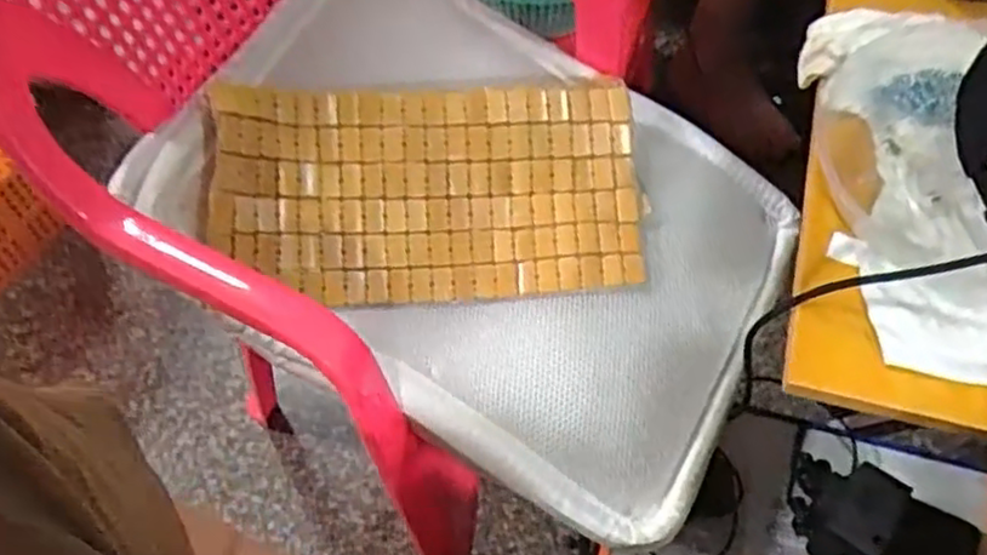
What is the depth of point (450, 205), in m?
0.661
